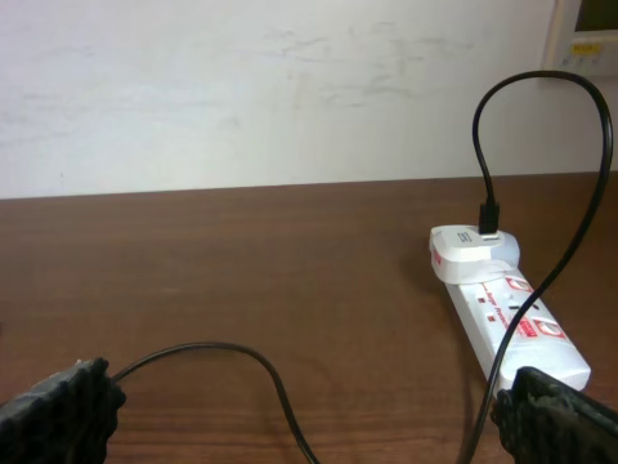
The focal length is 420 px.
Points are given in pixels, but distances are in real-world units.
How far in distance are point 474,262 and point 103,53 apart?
0.513m

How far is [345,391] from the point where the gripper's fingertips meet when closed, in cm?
22.1

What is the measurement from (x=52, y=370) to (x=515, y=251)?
1.289 feet

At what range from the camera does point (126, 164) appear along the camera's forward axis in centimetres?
61.0

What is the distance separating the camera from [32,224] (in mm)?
553

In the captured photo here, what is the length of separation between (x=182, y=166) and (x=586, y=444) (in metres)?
0.608

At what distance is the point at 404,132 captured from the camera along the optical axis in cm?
59.5

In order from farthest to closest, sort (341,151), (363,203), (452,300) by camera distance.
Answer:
(341,151) → (363,203) → (452,300)

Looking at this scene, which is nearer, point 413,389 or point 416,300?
point 413,389

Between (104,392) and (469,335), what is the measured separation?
307 mm

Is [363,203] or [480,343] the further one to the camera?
[363,203]

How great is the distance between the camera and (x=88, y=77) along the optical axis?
0.551 metres

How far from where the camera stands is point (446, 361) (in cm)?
32.0

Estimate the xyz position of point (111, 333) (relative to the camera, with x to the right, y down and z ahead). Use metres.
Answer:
(-0.171, 0.088, 0.363)

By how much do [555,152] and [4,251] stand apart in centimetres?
74.9

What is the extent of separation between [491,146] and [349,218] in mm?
252

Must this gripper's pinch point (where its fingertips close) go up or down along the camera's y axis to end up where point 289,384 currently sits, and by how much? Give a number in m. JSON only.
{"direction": "down", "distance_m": 0.077}

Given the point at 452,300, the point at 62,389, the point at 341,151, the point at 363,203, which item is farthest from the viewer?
the point at 341,151

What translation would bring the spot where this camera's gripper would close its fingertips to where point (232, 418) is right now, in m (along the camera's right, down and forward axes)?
(-0.053, 0.092, 0.189)

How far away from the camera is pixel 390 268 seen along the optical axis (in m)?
0.430

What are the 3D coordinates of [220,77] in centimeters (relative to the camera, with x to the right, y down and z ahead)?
(-11.7, -20.5, 55.5)

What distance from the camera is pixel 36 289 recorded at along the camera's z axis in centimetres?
42.6

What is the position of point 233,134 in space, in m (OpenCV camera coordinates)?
(-0.106, -0.138, 0.593)

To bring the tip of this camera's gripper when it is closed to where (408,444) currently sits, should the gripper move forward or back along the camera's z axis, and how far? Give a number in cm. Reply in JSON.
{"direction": "forward", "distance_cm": 16.7}

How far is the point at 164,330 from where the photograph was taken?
363mm

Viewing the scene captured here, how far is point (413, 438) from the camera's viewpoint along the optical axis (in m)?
0.264

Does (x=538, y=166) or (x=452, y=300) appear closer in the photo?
(x=452, y=300)
